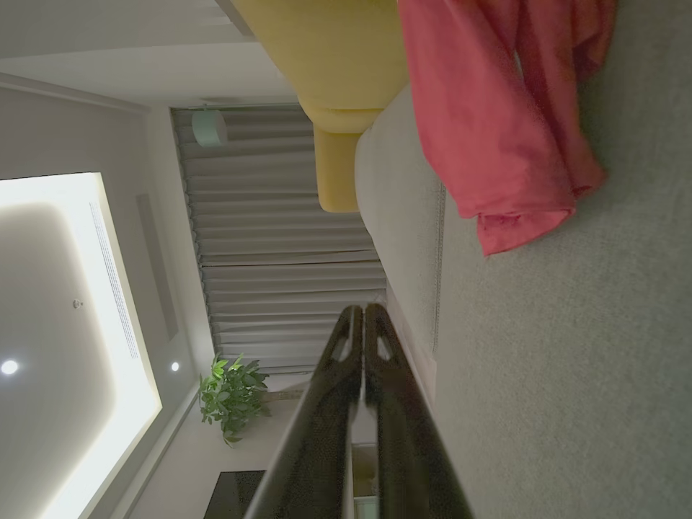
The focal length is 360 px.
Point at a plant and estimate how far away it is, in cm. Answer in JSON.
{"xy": [233, 388], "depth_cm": 332.1}
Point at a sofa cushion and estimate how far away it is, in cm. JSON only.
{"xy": [399, 188], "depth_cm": 72.6}
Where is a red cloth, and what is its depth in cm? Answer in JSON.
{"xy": [508, 153], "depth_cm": 15.1}
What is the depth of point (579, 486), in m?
0.168
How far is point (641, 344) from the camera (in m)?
0.132
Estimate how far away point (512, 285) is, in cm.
22.5
